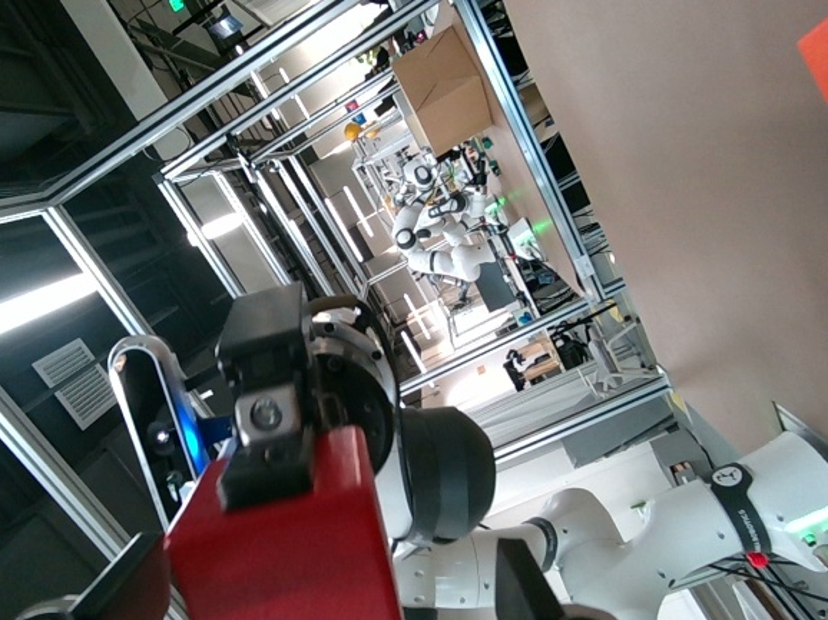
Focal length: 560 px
### I need to center on the red block @ [285, 580]. Shift left or right?
Left, no doubt.

### What's the distance to the red block @ [285, 580] from the camera position (millimetres)?
About 133 millimetres from the camera.

